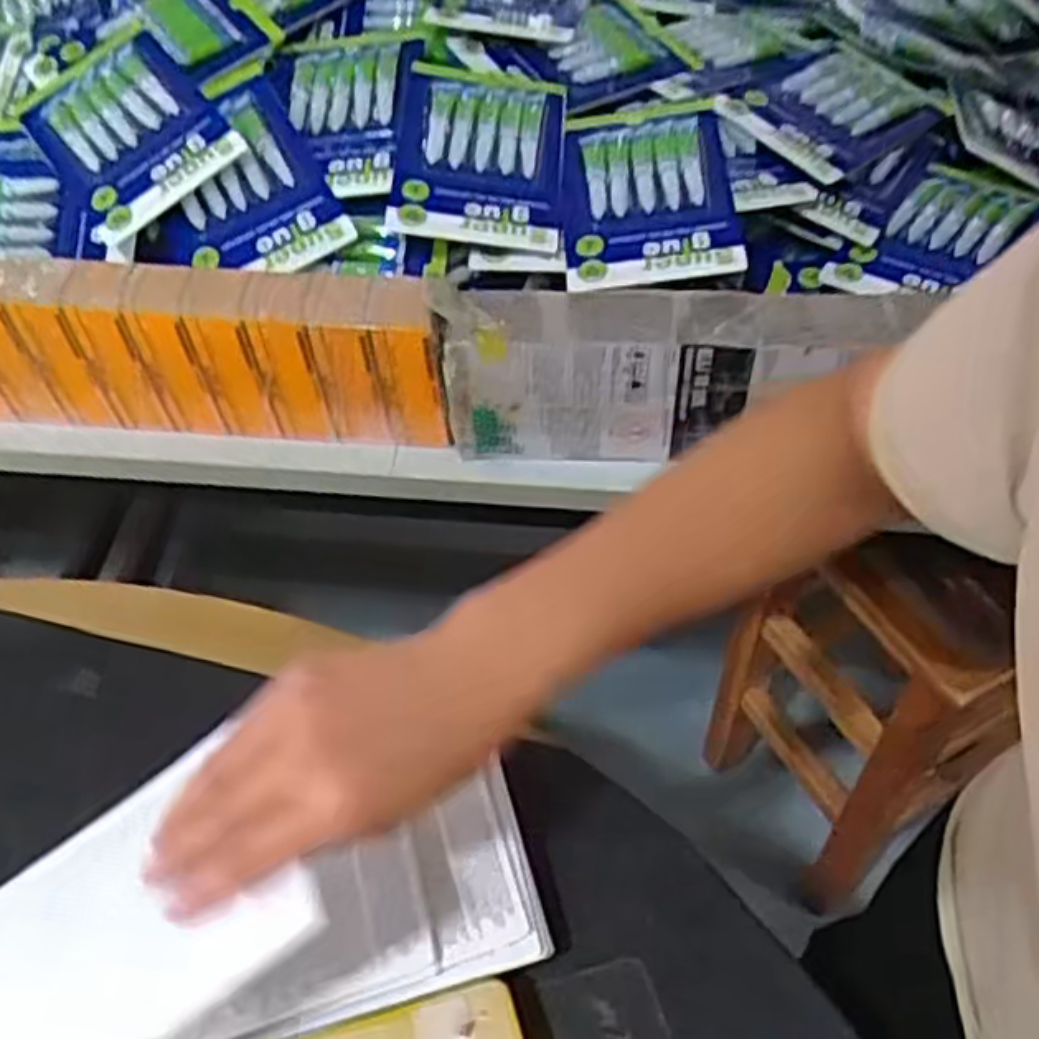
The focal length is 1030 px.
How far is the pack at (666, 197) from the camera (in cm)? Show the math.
Opposite edges: (658, 105), (658, 284)
Physical span: about 12.3 cm
Apparent span = 284 - 105 = 179 px
Depth = focal length * physical span / apparent span = 1030 * 12.3 / 179 = 70.8 cm
